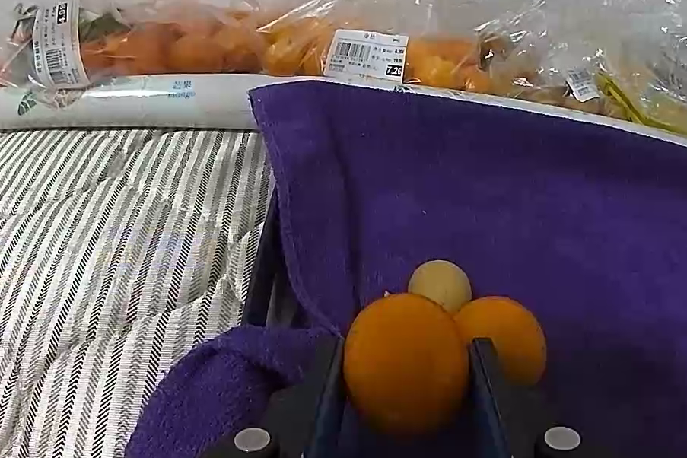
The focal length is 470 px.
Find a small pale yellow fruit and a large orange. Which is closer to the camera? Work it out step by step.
Small pale yellow fruit: at (440, 281), depth ≈ 16.4 cm
Large orange: at (405, 357), depth ≈ 10.2 cm
Depths: 10.2 < 16.4
Closer to the camera: large orange
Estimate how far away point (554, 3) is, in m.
0.32
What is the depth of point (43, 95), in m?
0.22
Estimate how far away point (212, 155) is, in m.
0.24
